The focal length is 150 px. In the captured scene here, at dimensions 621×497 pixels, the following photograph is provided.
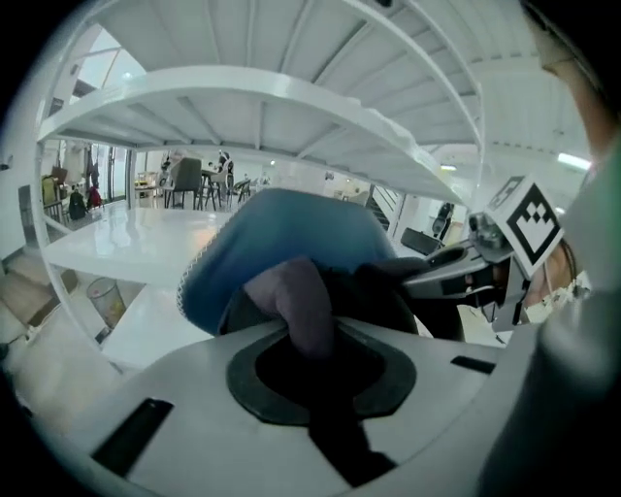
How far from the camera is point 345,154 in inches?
23.88

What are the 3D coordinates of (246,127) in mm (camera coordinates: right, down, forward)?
(-260, -457, 440)

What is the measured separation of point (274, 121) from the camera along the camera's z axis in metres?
0.387

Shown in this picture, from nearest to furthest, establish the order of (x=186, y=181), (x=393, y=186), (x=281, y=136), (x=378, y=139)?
(x=378, y=139)
(x=281, y=136)
(x=393, y=186)
(x=186, y=181)

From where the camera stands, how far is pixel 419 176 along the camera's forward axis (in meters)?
0.529

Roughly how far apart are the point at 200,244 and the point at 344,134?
0.558m

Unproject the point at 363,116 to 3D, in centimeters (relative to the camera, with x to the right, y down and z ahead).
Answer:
(10.4, -28.0, 24.5)

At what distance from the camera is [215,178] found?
225.6 cm

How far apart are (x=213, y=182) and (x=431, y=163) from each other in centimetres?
309.2

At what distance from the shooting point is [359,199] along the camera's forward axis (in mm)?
2821

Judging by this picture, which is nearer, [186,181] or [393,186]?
[393,186]

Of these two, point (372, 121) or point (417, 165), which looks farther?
point (417, 165)

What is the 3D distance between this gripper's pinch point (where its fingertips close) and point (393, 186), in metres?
1.232

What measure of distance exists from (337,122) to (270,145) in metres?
0.542

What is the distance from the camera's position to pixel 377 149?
440mm

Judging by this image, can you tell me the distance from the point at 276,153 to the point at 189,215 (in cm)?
55.1

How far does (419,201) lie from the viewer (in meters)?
1.098

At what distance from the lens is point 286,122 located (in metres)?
0.388

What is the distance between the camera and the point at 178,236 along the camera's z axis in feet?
1.216

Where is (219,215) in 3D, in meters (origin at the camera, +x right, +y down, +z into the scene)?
(-0.486, -0.158, 0.666)

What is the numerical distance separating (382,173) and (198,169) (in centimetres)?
213.1

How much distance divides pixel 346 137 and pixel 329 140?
70 millimetres

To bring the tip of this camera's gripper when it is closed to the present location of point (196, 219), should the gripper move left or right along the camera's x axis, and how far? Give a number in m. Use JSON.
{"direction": "left", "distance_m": 0.539}

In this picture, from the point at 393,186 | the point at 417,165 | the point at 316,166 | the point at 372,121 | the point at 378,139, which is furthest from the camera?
the point at 393,186

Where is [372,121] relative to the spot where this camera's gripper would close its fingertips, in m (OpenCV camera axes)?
(0.119, -0.332, 0.145)

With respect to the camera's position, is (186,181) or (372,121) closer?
(372,121)
